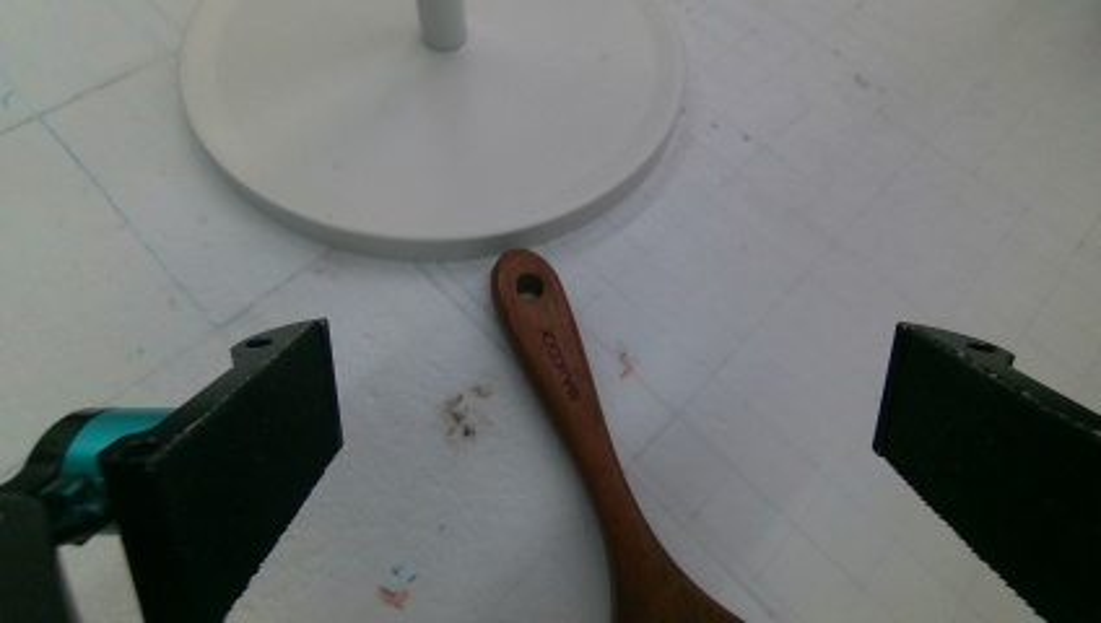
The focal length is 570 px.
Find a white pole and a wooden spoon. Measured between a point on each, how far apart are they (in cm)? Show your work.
White pole: at (447, 32), depth ≈ 22.8 cm
Wooden spoon: at (655, 593), depth ≈ 14.5 cm
Gap in the image plane ≈ 19.9 cm
Depth gap = 22.8 − 14.5 = 8.3 cm
Distance = √(gap in the image plane² + depth gap²) = √(19.9² + 8.3²) = 21.6 cm
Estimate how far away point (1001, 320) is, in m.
0.208
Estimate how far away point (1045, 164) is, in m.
0.248
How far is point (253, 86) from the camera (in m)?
0.216
